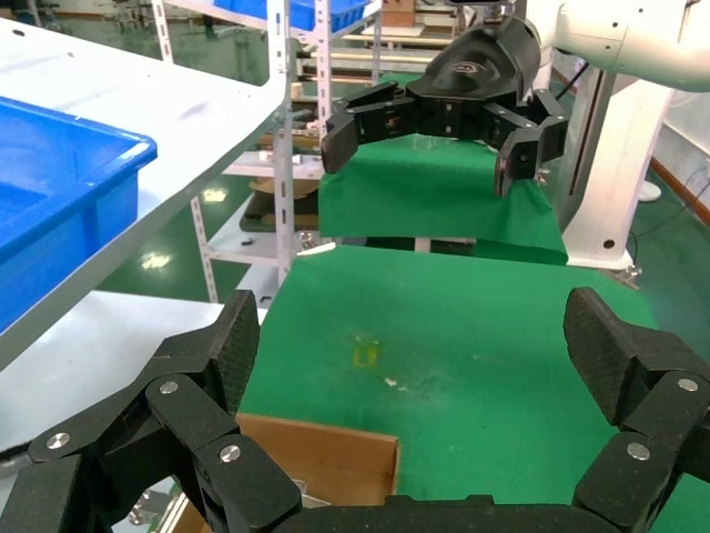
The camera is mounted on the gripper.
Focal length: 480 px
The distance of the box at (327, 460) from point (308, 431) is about 4.1 cm.
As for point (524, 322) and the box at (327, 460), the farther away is point (524, 322).
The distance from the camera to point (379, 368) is 64.2 cm.
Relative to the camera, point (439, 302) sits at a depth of 76.2 cm.
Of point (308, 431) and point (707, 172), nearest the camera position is point (308, 431).
